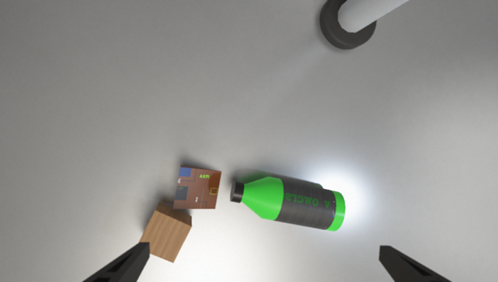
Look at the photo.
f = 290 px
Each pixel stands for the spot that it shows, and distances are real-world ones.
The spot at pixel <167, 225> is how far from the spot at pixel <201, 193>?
0.068 m
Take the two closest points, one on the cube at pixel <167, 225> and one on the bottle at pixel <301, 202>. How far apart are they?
0.059 m
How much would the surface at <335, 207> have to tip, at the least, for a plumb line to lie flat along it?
71°
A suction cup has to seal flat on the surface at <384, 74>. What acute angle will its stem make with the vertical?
0°
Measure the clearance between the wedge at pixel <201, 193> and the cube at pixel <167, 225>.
0.005 m
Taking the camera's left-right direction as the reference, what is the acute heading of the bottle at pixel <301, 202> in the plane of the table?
13°
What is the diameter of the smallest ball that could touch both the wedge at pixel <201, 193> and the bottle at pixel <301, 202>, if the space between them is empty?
0.022 m
